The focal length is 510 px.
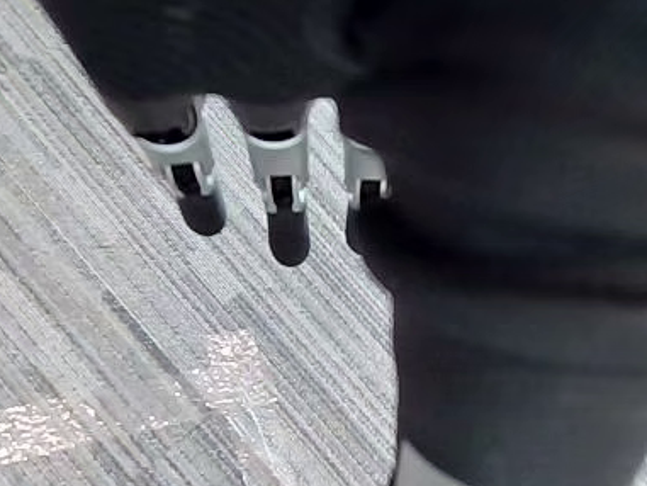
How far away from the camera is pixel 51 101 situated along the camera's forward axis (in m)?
0.646

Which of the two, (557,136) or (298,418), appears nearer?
(557,136)

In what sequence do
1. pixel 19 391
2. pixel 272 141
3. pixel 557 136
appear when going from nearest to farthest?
pixel 557 136
pixel 272 141
pixel 19 391

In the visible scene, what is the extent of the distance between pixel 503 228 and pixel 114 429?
57.1 centimetres

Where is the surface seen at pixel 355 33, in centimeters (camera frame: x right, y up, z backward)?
(0.4, 2.4, -6.5)

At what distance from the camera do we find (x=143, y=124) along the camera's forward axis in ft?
0.407

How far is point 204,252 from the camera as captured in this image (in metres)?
0.618

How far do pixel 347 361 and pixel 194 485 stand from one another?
0.717 feet

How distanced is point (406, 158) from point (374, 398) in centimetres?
56.7

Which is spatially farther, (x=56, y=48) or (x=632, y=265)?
(x=56, y=48)

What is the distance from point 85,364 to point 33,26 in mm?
416

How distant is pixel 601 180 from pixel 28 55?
74.3 cm

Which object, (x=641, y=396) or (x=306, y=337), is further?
(x=306, y=337)

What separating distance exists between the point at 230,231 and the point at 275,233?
45.0 centimetres

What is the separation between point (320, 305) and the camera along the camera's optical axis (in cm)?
62.0

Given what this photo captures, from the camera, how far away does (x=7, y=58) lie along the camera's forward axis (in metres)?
0.653

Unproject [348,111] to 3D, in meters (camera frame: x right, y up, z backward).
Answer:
(0.004, 0.018, -0.073)

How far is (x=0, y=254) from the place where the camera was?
0.580m

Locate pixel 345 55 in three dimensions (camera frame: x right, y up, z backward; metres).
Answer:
(0.003, 0.023, -0.068)

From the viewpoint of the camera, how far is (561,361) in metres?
0.066

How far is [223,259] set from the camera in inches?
24.33

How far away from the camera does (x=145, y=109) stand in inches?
4.46

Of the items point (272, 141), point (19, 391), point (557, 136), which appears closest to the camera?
point (557, 136)
